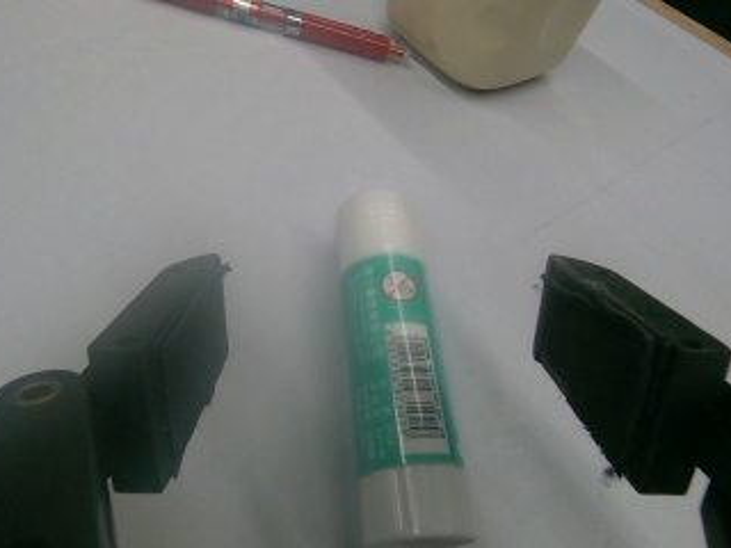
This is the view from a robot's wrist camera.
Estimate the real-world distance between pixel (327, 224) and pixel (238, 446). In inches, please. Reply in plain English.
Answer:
The real-world distance between pixel (327, 224) and pixel (238, 446) is approximately 3.2 inches.
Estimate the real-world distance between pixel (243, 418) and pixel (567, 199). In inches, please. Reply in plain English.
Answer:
The real-world distance between pixel (243, 418) and pixel (567, 199) is approximately 6.4 inches.
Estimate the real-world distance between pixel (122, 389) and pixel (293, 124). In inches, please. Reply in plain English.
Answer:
The real-world distance between pixel (122, 389) and pixel (293, 124) is approximately 6.1 inches.
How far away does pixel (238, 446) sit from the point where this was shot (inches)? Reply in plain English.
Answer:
Measured from the camera, pixel (238, 446) is 4.8 inches away.
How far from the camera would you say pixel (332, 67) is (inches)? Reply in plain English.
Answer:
The estimated depth of pixel (332, 67) from the camera is 9.2 inches.
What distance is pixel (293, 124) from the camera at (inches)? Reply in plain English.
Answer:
The z-distance from the camera to pixel (293, 124) is 7.9 inches.
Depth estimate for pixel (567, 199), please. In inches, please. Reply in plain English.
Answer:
Measured from the camera, pixel (567, 199) is 8.5 inches away.
